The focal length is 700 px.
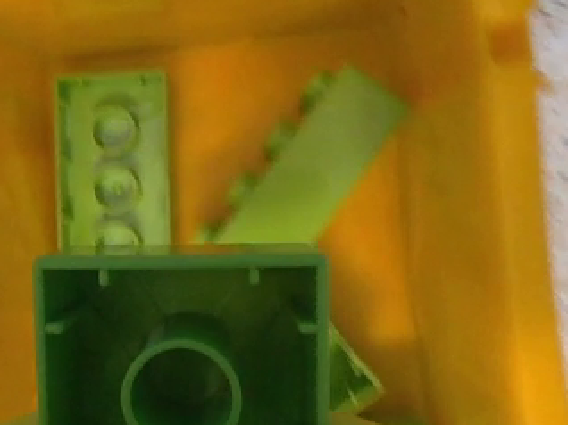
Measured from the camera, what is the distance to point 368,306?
0.661ft

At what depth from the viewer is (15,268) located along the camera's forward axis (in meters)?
0.16

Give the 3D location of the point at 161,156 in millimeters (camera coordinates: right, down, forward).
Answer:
(-34, -16, 191)

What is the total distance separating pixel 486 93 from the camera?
128 mm

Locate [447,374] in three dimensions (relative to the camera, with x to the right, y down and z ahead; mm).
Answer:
(37, 37, 170)

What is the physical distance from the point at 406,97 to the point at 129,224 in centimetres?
8.0

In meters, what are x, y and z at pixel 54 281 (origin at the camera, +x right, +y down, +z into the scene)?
(-0.023, 0.007, 0.069)

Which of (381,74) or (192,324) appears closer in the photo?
(192,324)

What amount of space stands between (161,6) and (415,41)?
5.8cm

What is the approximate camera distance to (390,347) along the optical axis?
0.660 feet

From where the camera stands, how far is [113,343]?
77mm

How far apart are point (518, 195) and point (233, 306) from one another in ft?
0.23

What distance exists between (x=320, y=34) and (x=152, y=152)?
0.06 metres

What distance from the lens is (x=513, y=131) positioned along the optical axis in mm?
128

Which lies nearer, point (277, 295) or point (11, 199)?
point (277, 295)

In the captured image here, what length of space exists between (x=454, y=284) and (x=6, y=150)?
105 mm

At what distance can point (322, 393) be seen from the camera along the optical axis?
0.231 feet

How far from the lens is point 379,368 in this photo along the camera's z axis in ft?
0.66

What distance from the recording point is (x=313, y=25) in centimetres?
19.1

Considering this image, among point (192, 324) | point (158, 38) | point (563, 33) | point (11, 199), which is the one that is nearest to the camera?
point (192, 324)

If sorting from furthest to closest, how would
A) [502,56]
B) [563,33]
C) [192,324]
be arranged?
[563,33]
[502,56]
[192,324]

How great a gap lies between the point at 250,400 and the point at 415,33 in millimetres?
108

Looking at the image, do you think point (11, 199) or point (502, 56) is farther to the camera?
point (11, 199)
